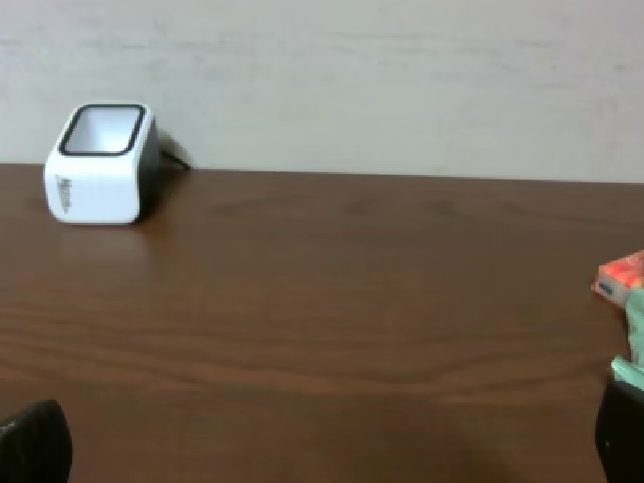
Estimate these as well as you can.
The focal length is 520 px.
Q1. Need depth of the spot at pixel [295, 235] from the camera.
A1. About 47.9 centimetres.

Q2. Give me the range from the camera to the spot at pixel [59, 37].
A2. 55.4 centimetres, roughly.

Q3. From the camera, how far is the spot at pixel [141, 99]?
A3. The depth is 58.0 centimetres.

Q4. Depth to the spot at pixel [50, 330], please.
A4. I'd say 36.2 centimetres.

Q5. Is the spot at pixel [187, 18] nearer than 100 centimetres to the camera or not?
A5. yep

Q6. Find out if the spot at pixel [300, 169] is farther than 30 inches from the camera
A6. nope

